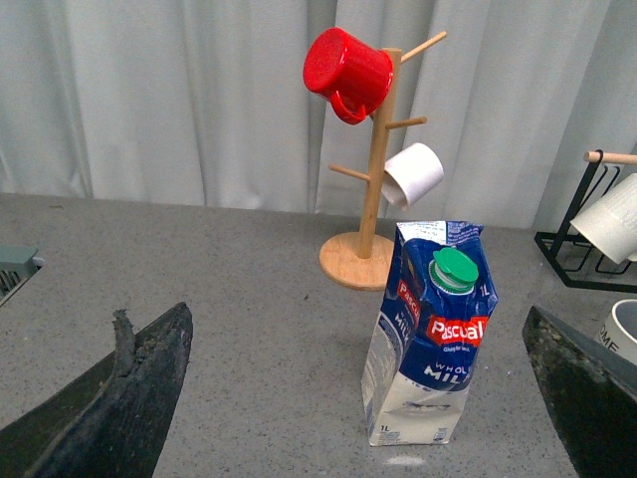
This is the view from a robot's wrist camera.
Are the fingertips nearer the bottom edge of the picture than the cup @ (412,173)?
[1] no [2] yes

[2] yes

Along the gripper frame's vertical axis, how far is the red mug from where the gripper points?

up by 1.7 cm

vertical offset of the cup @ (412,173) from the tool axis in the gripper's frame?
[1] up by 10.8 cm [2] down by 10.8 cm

[2] down by 10.8 cm

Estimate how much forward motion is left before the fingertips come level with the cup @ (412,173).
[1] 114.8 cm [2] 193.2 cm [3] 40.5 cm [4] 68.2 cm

[3] 40.5 cm

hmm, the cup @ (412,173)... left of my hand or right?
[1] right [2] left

[1] right

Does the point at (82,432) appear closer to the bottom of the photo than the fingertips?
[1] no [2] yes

[2] yes

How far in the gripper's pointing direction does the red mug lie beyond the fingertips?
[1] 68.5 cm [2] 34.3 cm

[2] 34.3 cm

